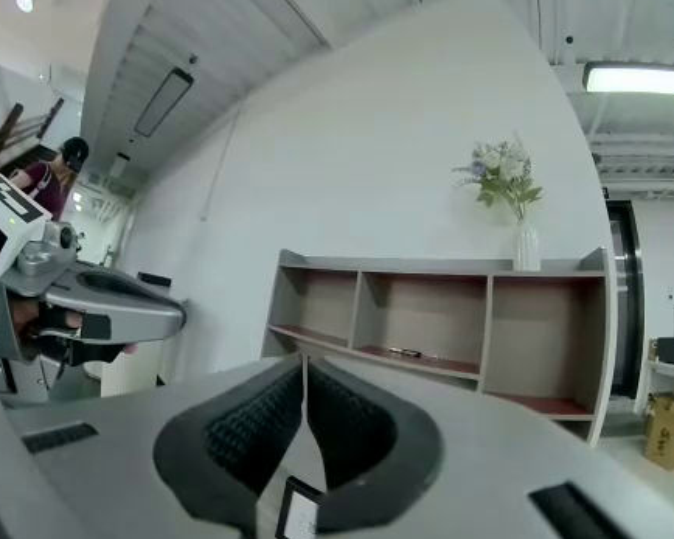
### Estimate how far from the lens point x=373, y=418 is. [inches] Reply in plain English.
Looking through the camera, point x=373, y=418 is about 2.8in away.

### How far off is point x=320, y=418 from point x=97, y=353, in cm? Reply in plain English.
The real-world distance between point x=97, y=353 and point x=320, y=418 is approximately 19.1cm.

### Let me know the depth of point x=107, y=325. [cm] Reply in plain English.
The depth of point x=107, y=325 is 11.2cm.

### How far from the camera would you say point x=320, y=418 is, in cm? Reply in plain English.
In camera coordinates, point x=320, y=418 has a depth of 9.7cm.

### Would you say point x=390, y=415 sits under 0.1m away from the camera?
yes

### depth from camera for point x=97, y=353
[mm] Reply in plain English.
Seen from the camera, point x=97, y=353 lies at a depth of 132mm.

